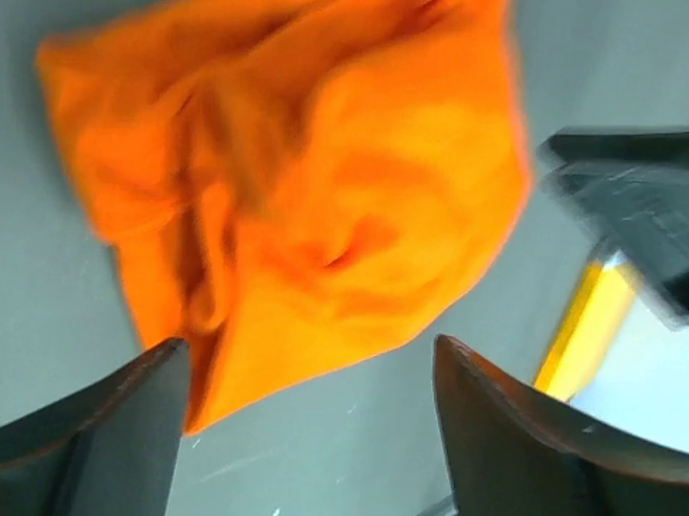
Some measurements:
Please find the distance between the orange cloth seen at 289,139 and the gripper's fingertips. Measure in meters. About 0.081 m straight-line.
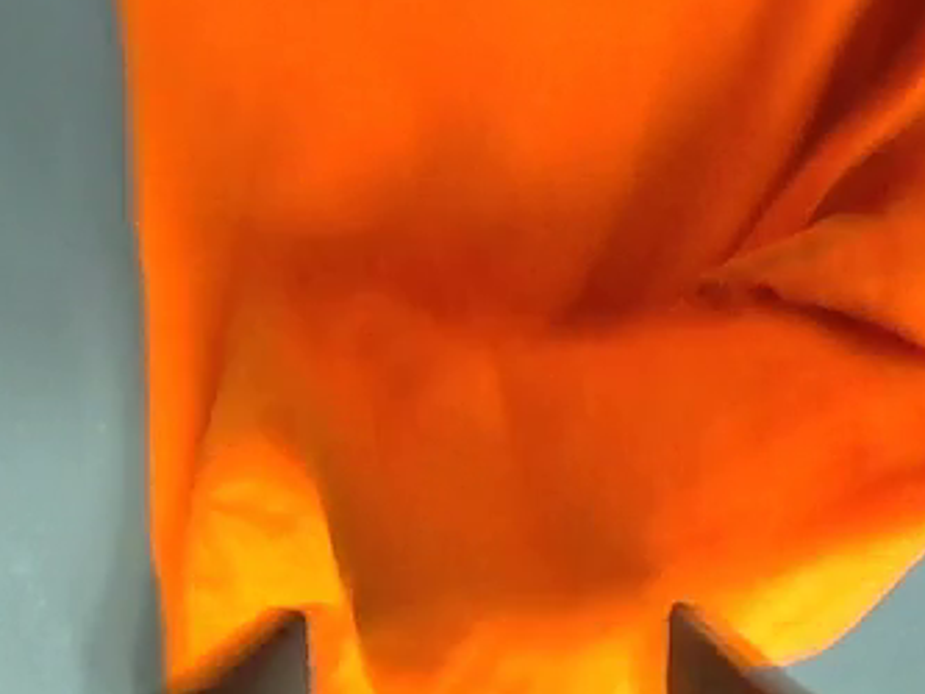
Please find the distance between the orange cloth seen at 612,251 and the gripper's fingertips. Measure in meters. About 0.066 m straight-line.
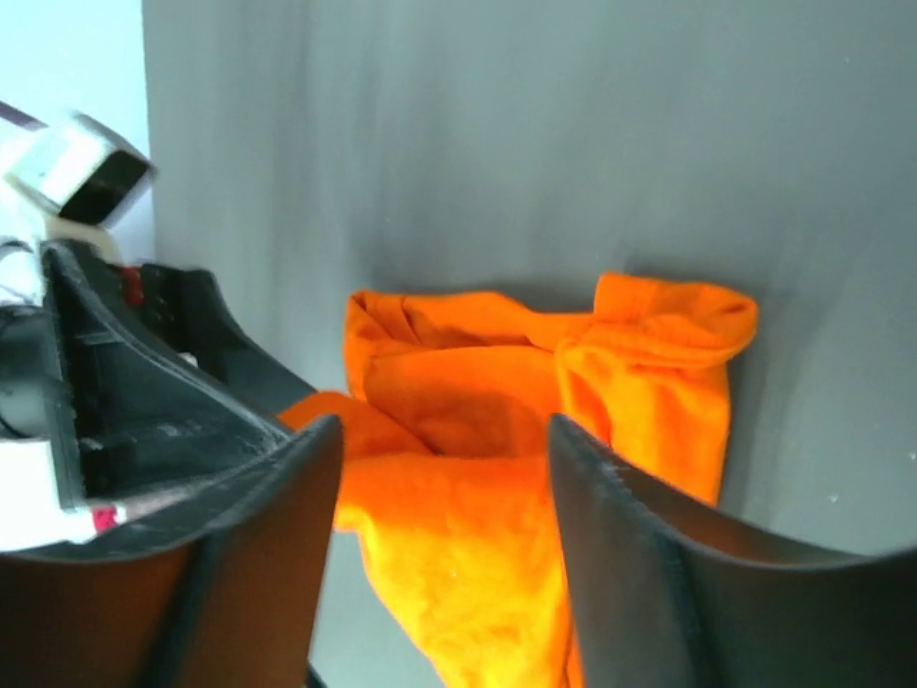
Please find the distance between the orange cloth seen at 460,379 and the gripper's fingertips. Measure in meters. About 0.118 m straight-line.
